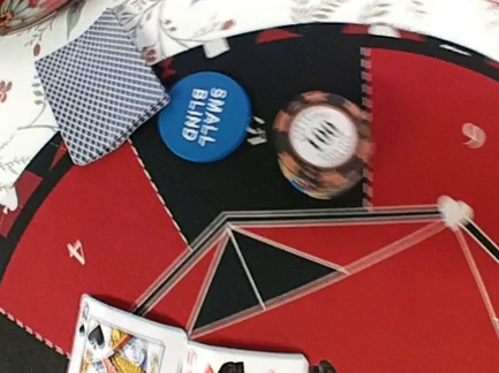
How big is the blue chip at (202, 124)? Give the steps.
True size ≈ 4.8 cm
Endpoints: (187, 159), (225, 75)
Apparent size = √((225 - 187)² + (159 - 75)²) = 92 px
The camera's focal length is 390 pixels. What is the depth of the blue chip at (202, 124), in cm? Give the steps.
Depth = focal length · true size / apparent size = 390 · 4.8 / 92 = 20.3 cm
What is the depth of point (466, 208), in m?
0.18
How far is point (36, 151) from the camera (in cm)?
20.5
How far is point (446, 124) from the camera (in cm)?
19.1
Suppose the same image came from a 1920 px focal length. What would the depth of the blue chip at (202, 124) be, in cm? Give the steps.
Depth = focal length · true size / apparent size = 1920 · 4.8 / 92 = 100.2 cm
